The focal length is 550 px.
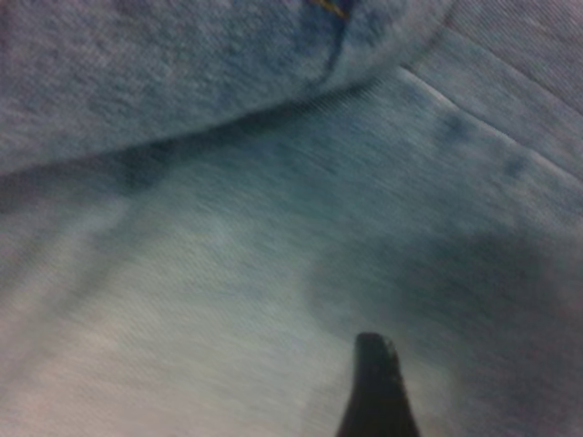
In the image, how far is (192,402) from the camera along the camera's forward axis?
0.176m

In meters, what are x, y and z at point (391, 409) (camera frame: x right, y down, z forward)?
(0.018, 0.031, 0.093)

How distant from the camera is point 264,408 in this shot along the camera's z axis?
0.576 ft

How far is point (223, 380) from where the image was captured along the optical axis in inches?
6.96

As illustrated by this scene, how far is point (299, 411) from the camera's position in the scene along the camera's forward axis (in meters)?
0.175

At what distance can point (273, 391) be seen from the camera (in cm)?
17.6

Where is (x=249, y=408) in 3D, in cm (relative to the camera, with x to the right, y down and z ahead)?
(-1.2, 5.9, 17.6)

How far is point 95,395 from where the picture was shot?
17.7cm

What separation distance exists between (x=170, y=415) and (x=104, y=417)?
21mm

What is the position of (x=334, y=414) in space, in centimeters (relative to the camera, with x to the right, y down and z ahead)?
(1.5, 6.0, 17.5)

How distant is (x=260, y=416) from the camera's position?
17.5 centimetres

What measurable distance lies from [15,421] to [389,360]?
0.424 feet

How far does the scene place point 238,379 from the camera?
0.177 m

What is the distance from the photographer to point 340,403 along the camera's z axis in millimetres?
175

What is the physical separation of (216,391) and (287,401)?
23mm
